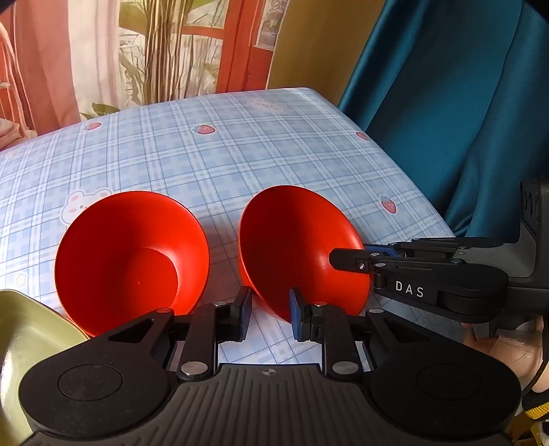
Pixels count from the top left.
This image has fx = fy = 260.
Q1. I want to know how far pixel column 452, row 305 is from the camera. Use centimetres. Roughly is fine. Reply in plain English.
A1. Seen from the camera, pixel column 452, row 305 lies at a depth of 11 cm.

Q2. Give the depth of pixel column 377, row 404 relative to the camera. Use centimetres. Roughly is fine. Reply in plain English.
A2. Relative to the camera, pixel column 377, row 404 sits at a depth of 4 cm.

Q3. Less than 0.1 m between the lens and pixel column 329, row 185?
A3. No.

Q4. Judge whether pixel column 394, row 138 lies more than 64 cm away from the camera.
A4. No.

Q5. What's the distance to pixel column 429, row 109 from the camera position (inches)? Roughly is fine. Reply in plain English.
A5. The camera sees pixel column 429, row 109 at a depth of 13 in.

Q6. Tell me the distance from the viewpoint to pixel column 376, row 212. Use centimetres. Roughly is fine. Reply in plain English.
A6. The distance from the camera to pixel column 376, row 212 is 32 cm.

